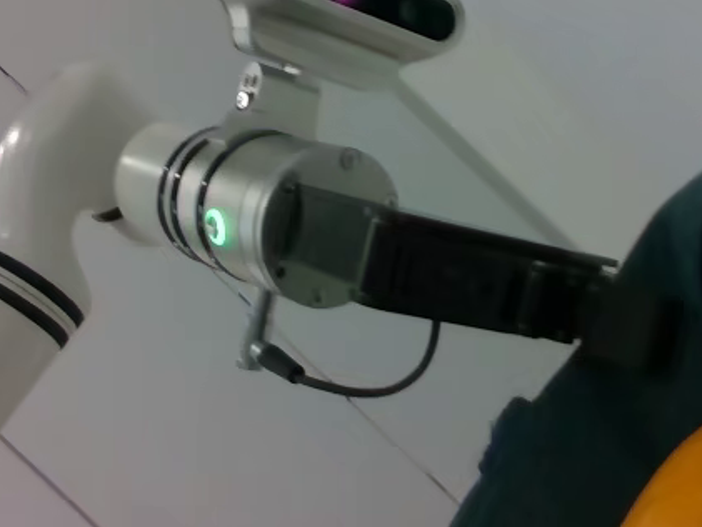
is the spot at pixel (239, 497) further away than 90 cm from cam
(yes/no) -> Yes.
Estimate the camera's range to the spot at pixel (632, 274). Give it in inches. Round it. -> 9 in.
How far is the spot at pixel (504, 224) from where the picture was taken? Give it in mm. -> 1414 mm.
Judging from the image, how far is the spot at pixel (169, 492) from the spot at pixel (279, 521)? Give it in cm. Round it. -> 15 cm.
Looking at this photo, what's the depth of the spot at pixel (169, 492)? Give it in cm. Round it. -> 140 cm.
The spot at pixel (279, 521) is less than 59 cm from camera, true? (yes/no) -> No.
